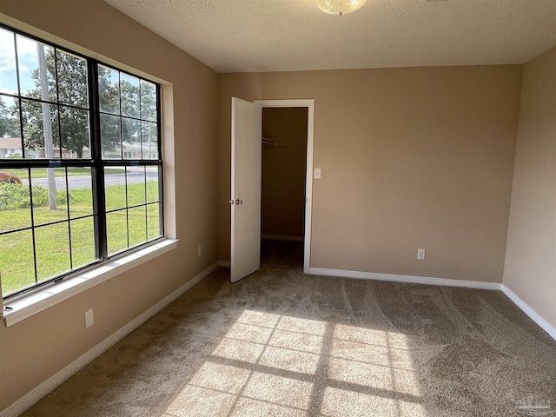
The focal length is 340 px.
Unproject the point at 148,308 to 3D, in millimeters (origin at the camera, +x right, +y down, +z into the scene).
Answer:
(-1097, 847, 2889)

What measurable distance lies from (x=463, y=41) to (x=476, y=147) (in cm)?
120

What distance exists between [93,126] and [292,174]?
12.2ft

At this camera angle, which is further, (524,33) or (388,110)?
(388,110)

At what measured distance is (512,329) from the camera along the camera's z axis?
280 centimetres

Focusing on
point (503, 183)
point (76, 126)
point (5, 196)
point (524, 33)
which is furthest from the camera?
point (503, 183)

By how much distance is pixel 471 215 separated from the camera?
3.70 m

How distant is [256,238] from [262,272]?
1.36ft

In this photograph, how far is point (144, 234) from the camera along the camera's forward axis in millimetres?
2996

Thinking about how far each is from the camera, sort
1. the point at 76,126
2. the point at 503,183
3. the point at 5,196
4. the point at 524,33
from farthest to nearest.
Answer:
the point at 503,183 > the point at 524,33 > the point at 76,126 > the point at 5,196

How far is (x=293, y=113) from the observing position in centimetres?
558

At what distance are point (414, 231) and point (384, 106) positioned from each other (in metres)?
1.43

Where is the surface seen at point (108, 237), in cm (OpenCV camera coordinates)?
(-125, 21, 252)

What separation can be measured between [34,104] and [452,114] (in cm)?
365

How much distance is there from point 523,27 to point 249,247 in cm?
314

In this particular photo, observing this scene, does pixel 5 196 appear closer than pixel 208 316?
Yes

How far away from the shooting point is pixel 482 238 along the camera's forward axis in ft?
12.2

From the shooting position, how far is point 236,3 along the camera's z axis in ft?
7.39

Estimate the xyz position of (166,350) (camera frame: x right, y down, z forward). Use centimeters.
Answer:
(-79, 100, 241)

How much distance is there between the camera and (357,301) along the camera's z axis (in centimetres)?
335

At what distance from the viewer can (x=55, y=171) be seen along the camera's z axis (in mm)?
2074

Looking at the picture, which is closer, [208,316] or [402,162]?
[208,316]

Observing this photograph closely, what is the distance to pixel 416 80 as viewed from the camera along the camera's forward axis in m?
3.64
